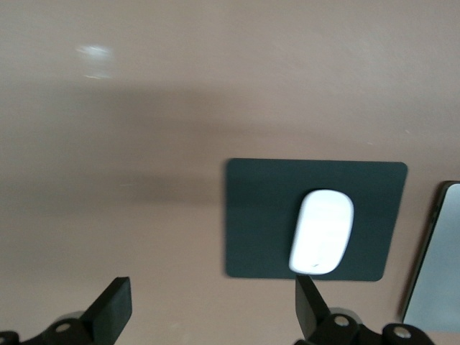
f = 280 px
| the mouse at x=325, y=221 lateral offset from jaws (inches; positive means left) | -5 |
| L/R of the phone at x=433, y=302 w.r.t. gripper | right |
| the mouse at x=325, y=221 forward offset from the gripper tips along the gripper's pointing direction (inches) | 6 |
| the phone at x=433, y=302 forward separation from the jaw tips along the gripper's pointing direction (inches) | 7 |
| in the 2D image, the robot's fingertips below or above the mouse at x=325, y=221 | below |
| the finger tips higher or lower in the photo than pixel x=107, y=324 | higher |
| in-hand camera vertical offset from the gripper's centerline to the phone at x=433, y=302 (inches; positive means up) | -5 |
